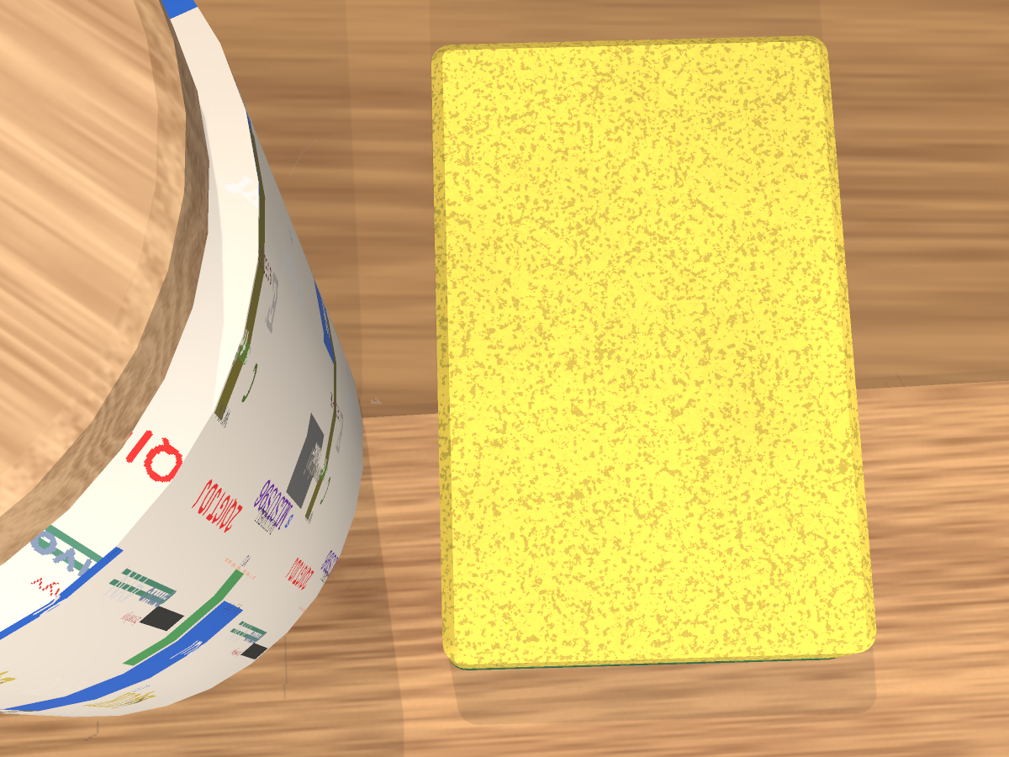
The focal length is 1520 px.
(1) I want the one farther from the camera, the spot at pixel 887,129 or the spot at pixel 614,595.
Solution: The spot at pixel 887,129
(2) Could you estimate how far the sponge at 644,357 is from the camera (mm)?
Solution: Approx. 250 millimeters
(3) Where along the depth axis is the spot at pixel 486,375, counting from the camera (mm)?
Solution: Approx. 249 millimeters
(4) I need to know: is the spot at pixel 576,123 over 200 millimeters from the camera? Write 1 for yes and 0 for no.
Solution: 1
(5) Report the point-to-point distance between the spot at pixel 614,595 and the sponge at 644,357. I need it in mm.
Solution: Approx. 39 millimeters
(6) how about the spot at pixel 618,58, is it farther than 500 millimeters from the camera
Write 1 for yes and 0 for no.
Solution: 0
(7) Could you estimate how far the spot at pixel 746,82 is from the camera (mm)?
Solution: Approx. 261 millimeters
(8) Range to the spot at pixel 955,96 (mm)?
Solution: Approx. 288 millimeters
